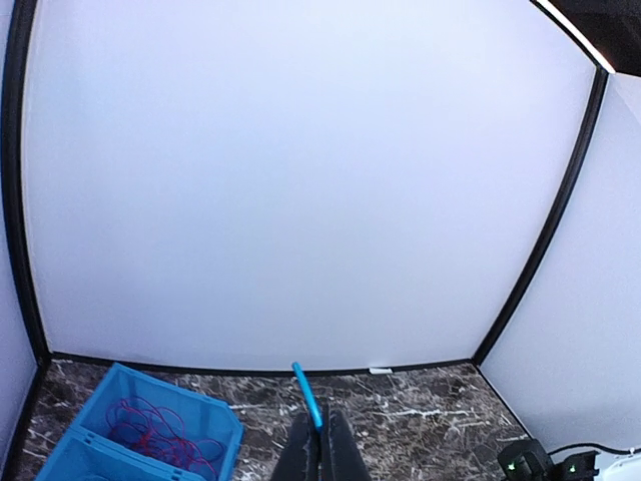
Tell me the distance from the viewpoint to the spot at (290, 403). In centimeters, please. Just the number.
66.1
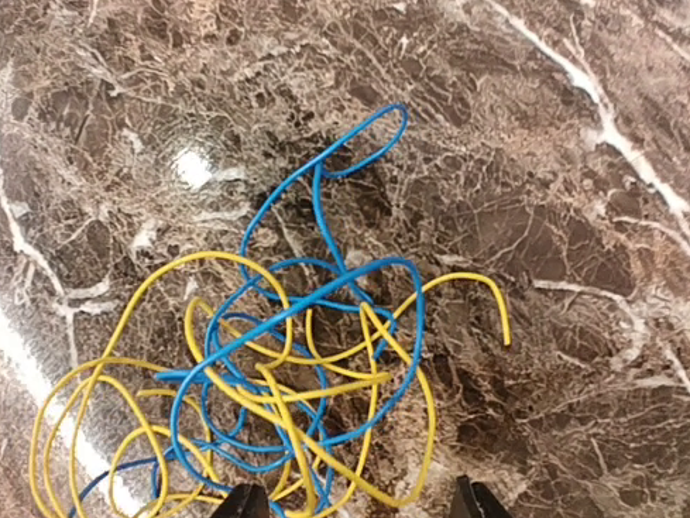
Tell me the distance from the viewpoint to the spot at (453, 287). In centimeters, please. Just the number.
18.1
